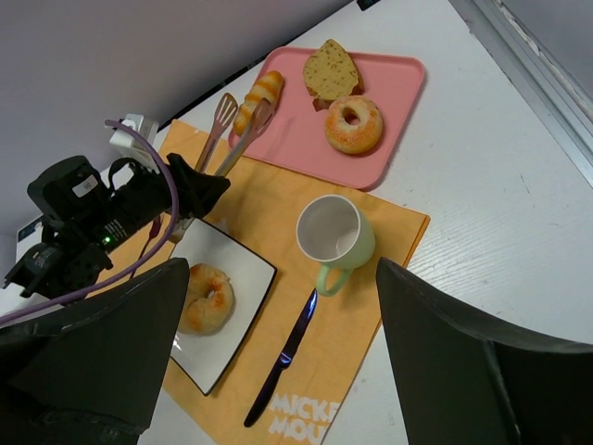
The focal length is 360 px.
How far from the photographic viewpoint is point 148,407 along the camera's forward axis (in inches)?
4.42

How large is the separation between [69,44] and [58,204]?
1.162 feet

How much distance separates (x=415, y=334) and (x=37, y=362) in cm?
9.0

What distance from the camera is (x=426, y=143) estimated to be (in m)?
0.504

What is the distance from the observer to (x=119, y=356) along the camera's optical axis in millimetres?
92

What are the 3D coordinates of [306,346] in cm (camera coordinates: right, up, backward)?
(1.3, -16.2, -49.7)

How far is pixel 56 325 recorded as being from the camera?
0.078 meters

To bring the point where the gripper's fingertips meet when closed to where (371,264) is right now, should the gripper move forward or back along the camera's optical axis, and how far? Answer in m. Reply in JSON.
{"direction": "forward", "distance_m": 0.337}

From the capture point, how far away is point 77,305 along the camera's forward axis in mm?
94

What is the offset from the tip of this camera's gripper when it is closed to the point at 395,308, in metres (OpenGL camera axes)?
(0.041, -0.011, 0.023)

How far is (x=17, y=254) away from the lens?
0.918 meters

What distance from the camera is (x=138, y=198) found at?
46.7 cm

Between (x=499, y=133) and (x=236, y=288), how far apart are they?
42.8 cm

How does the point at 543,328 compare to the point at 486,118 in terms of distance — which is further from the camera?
the point at 486,118

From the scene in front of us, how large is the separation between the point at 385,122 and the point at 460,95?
0.106m

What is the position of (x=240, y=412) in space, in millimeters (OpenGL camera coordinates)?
(-80, -262, -514)

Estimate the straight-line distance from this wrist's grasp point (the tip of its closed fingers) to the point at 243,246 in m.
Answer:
0.437

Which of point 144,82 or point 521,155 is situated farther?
point 144,82

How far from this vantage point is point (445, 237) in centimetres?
45.8

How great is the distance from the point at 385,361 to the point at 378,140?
0.303 m

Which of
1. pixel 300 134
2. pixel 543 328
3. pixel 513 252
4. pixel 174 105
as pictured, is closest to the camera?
pixel 543 328

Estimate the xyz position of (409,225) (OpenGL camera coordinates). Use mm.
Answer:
(148, 3, -479)

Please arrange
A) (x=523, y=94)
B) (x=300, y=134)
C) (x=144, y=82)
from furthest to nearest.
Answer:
(x=144, y=82)
(x=300, y=134)
(x=523, y=94)

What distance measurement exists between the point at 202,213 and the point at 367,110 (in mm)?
280

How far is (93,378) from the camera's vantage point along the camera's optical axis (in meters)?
0.080

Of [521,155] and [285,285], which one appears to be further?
[285,285]

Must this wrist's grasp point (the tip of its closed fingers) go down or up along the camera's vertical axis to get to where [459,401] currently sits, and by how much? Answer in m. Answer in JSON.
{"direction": "down", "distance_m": 0.021}
